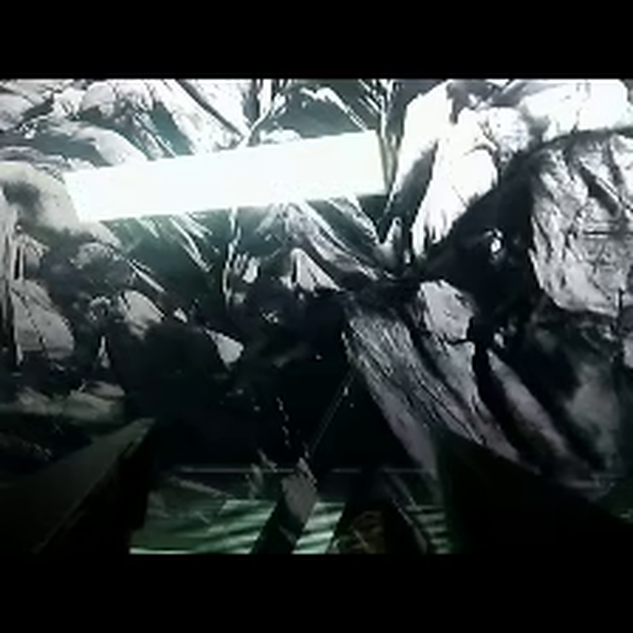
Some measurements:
What is the depth separation between point (40,515) and point (139,267), the farther of the two in inches?
Answer: It's 10.4 inches deeper.
depth of point (46,337)
Measure in inches.
Answer: I'd estimate 16.6 inches.
Give me the range from the camera to point (332,114). Measure in inches.
Answer: 11.8 inches from the camera.
So how far away from us is point (408,377) in this picture in inches?
Answer: 13.8 inches or so.
Estimate the camera's range to point (55,286). Measure in inches.
Answer: About 15.7 inches from the camera.
